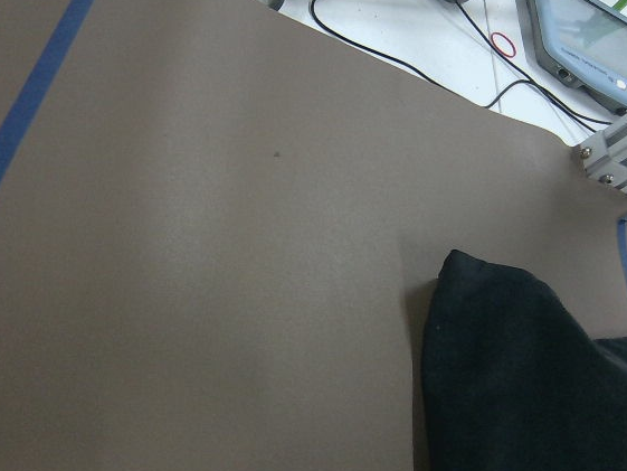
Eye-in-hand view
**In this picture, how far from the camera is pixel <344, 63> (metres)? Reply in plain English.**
0.351 m or so.

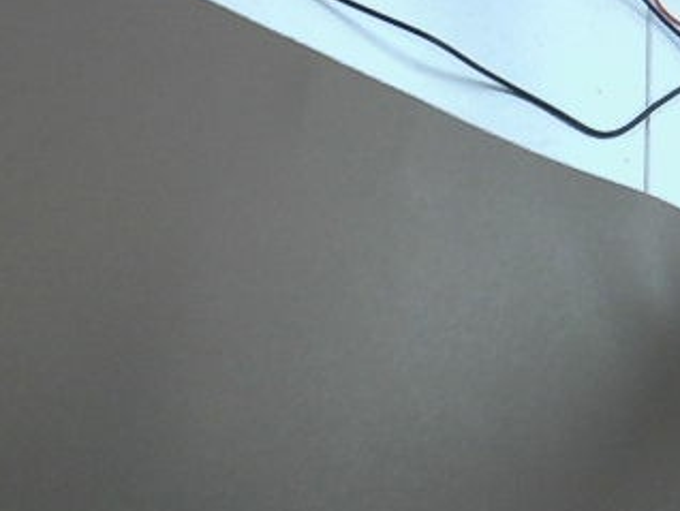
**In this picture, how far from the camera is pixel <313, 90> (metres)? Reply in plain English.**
0.319 m or so.

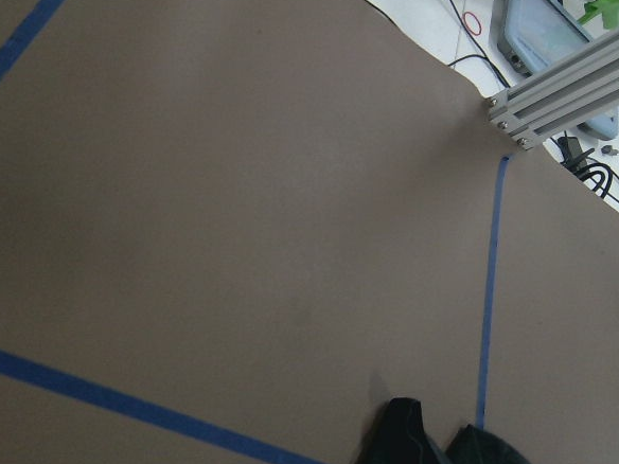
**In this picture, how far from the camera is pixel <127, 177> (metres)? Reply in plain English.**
0.302 m or so.

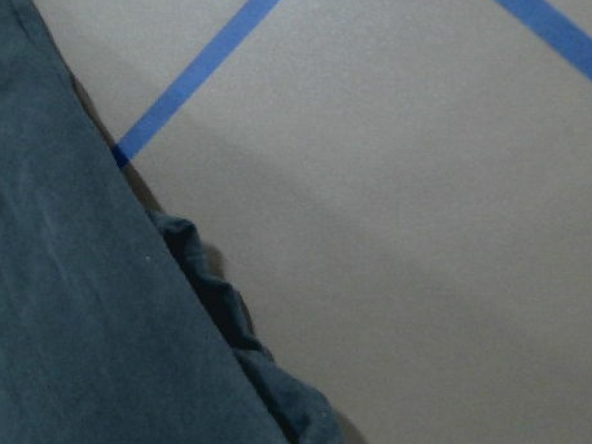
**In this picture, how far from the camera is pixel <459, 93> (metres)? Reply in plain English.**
0.204 m or so.

